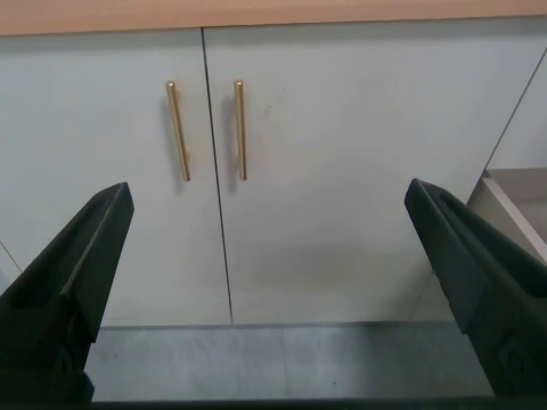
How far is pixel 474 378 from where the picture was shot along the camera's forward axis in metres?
0.88

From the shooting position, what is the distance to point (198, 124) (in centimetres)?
47.0

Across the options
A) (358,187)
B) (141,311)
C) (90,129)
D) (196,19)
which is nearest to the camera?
(196,19)

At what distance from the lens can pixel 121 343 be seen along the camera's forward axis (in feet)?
2.90

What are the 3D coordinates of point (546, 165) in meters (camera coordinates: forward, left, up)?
(0.578, -0.403, 0.058)

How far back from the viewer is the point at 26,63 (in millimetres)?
396

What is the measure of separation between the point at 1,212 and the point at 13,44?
288 millimetres

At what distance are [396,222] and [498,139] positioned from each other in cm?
18.9

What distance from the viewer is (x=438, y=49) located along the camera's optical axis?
17.14 inches

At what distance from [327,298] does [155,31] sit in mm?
599

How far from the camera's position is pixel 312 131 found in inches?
19.48

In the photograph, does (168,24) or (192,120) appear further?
(192,120)

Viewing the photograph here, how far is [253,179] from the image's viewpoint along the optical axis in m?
0.54

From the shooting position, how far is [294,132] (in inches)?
19.42

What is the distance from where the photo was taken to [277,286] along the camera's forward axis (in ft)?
2.41

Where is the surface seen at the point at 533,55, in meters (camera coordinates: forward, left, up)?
(0.454, -0.302, 0.175)

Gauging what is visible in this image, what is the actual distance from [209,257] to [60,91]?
0.36 metres

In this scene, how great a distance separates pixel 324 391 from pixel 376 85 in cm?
68.2

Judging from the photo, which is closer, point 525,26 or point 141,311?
point 525,26

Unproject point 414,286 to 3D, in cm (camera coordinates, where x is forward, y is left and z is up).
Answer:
(77.5, -28.4, -16.6)

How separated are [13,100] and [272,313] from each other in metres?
0.61

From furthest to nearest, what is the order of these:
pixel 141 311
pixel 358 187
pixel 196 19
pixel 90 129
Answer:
1. pixel 141 311
2. pixel 358 187
3. pixel 90 129
4. pixel 196 19

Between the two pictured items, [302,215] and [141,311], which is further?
[141,311]
